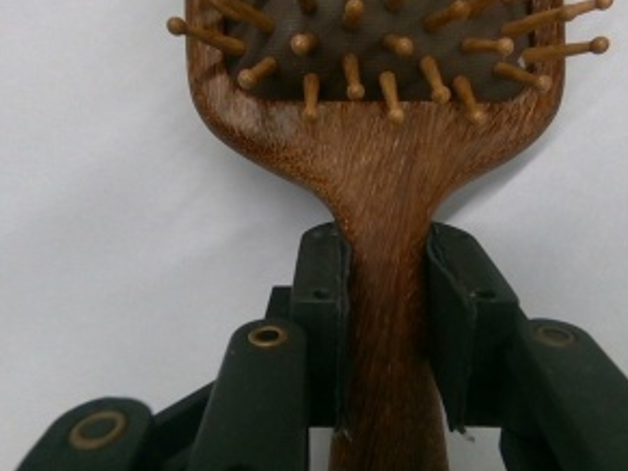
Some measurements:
What's the straight distance from the surface at 355,27 over to the surface at 536,14?
Options: 1.3 inches | 0.5 inches | 0.8 inches | 2.2 inches
-> 1.3 inches
What's the straight distance from the surface at 346,35 over to the surface at 242,357?
Options: 10.8 inches | 2.3 inches | 23.5 inches | 4.9 inches
-> 2.3 inches
What's the straight distance from the surface at 59,169 over to the surface at 42,206 (inches)?
-> 0.4 inches.
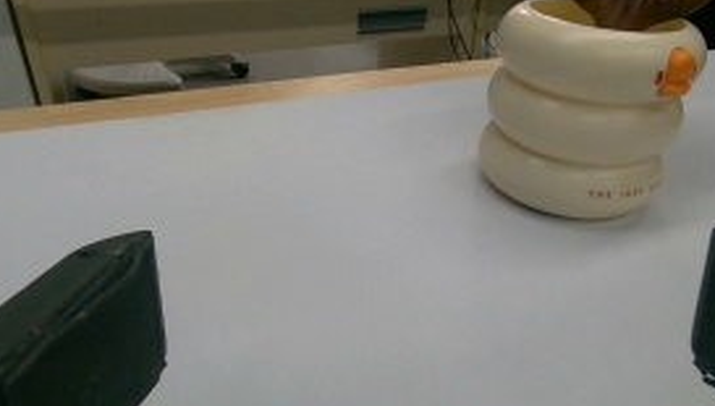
What's the straight distance from the surface at 153,87 over to the surface at 420,90?
Options: 28.3 inches | 42.2 inches | 62.8 inches | 19.0 inches
-> 62.8 inches
What's the straight distance from the surface at 255,200 over to the surface at 540,344?
Options: 6.5 inches | 3.7 inches
-> 6.5 inches
What's the straight distance from the surface at 124,142 over to the surface at 250,339?
Options: 7.7 inches | 5.1 inches
-> 7.7 inches
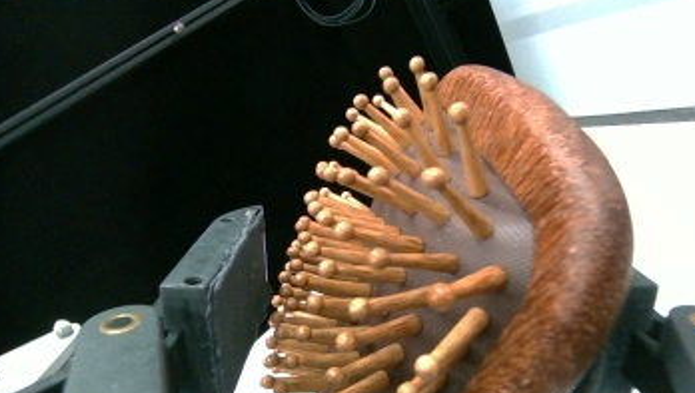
What's the straight distance from the surface at 442,222 over to the surface at 504,238?
Options: 0.6 inches | 1.2 inches
-> 0.6 inches
What's the straight distance from the surface at 318,14 over to the surface at 572,60?
Options: 33.2 inches | 84.9 inches | 53.1 inches | 20.7 inches
-> 33.2 inches
What's the straight distance from the surface at 76,158 over to the surface at 312,100?
Options: 26.4 inches | 55.2 inches
-> 26.4 inches
